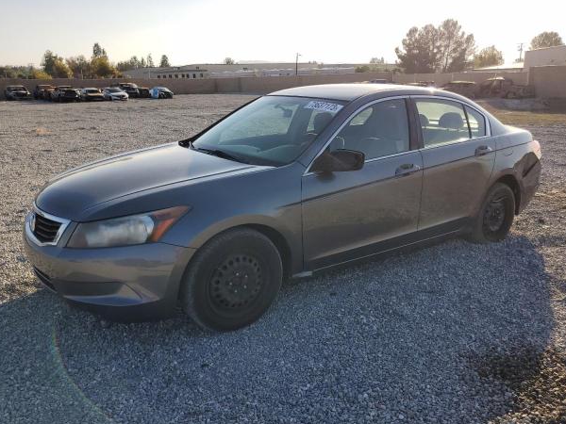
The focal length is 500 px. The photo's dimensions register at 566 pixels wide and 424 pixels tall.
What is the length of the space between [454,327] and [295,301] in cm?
123

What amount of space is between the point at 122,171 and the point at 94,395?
168cm

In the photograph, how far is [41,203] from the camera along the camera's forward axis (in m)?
3.56

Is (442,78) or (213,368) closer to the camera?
(213,368)

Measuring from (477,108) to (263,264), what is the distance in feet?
9.88

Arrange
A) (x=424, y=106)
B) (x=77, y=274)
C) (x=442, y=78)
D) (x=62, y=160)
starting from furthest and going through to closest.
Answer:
1. (x=442, y=78)
2. (x=62, y=160)
3. (x=424, y=106)
4. (x=77, y=274)

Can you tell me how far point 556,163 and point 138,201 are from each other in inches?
373

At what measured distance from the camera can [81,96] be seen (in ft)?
138

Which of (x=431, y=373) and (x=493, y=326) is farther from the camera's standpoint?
(x=493, y=326)

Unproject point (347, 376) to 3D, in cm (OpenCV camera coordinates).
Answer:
(40, 102, 311)

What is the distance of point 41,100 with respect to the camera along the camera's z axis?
44.6m

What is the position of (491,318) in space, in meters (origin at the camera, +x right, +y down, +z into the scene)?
(1.59, 0.82, 3.83)

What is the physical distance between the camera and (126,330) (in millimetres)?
3618

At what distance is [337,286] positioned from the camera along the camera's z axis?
435 centimetres

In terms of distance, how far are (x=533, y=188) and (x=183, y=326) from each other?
4140mm

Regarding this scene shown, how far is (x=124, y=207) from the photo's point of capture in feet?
10.4

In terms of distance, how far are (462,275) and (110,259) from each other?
3.11 metres

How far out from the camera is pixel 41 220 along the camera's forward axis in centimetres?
349

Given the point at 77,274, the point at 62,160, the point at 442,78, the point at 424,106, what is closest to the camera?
the point at 77,274

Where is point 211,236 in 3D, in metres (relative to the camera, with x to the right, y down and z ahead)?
(-0.47, 0.16, 3.29)

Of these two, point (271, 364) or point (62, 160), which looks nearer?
point (271, 364)

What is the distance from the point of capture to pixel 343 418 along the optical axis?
2.74 m

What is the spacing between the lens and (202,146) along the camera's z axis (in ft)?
14.8
